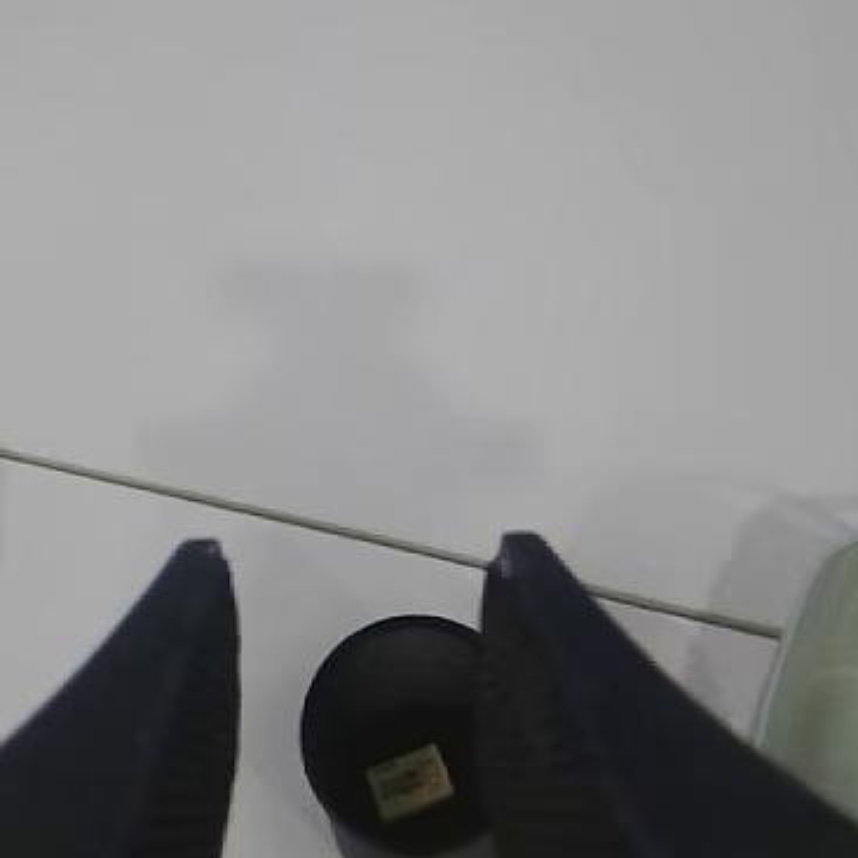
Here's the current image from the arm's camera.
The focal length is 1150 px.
For the fingers to line up with the eraser @ (409, 777), the hand should shift 2.8 cm to the right.
Depth-wise, along the approach, the eraser @ (409, 777) lies in front of the fingers by 25.7 cm.
